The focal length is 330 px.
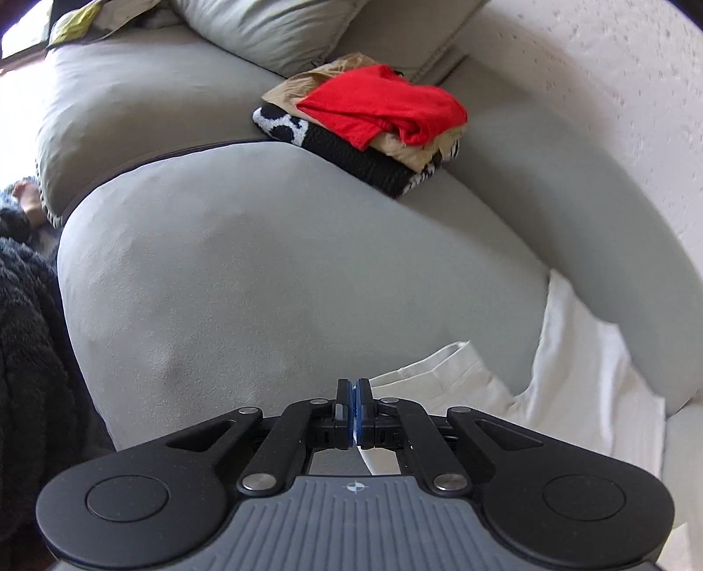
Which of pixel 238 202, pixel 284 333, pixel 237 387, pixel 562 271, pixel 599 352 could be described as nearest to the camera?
pixel 237 387

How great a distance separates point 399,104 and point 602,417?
1.604 feet

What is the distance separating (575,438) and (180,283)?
0.402m

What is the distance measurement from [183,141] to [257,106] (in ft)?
0.520

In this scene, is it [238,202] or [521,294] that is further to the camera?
[521,294]

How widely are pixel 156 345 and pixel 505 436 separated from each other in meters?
0.179

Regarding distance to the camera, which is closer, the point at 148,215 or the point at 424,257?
the point at 148,215

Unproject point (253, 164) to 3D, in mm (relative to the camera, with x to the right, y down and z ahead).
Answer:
(-114, -158, 321)

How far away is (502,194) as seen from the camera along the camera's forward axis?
54.3 cm

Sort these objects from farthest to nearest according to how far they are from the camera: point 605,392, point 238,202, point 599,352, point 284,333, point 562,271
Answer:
1. point 562,271
2. point 599,352
3. point 605,392
4. point 238,202
5. point 284,333

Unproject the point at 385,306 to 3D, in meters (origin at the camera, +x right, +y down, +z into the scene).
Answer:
(0.024, -0.001, 0.267)

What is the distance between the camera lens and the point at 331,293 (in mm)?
247

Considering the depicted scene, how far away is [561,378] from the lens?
1.079ft

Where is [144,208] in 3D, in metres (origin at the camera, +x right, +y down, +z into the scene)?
(-0.174, -0.082, 0.217)

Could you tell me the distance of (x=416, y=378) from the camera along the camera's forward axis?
0.761 feet

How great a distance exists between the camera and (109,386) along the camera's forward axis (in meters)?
0.150

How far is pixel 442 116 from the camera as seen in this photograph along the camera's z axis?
0.357m

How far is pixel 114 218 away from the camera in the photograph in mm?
204

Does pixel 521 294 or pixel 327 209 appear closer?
pixel 327 209

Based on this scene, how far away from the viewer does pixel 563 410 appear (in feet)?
0.973

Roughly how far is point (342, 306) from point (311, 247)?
0.063 meters

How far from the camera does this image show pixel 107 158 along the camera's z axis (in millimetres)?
271

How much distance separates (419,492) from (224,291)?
180 millimetres
